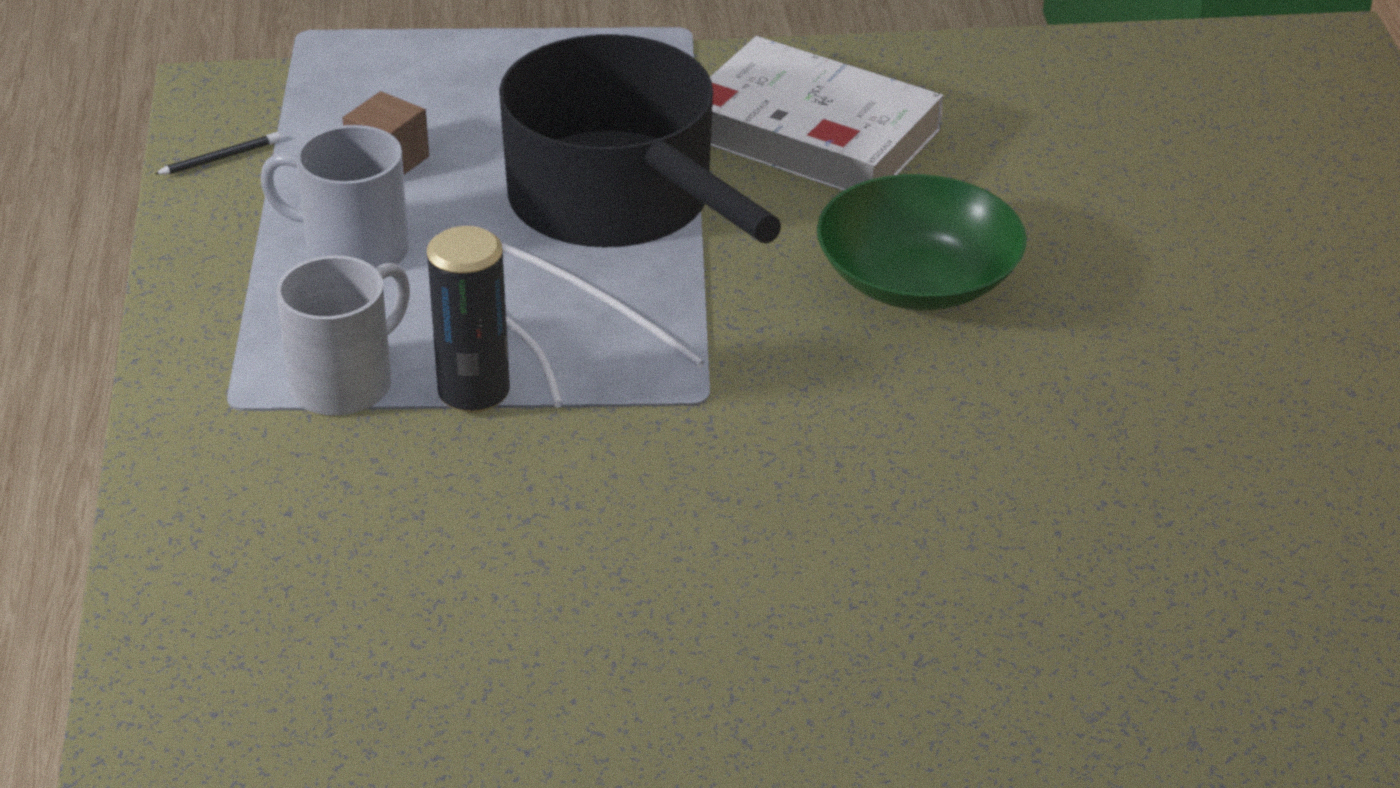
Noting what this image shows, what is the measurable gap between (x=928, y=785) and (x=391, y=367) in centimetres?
54.9

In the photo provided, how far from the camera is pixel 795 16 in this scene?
360.3cm

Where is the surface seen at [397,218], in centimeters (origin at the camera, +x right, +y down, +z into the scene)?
(-23.4, -13.6, 190.9)

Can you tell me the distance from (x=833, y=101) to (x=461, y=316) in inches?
18.41

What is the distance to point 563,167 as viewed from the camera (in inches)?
75.11

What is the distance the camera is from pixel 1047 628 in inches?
64.15

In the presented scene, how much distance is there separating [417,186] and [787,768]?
690 mm

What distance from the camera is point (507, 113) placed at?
6.321 ft

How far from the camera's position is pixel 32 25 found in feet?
11.697

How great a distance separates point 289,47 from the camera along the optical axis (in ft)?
11.563

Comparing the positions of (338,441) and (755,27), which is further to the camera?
(755,27)

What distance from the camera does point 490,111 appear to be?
2.103m

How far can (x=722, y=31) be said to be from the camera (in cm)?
356.9

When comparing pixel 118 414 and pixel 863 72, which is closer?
pixel 118 414

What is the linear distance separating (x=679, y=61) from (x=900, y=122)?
19.0 centimetres

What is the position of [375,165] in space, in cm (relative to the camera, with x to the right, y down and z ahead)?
(-25.5, -18.0, 194.0)

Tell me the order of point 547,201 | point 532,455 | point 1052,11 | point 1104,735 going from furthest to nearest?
point 1052,11, point 547,201, point 532,455, point 1104,735
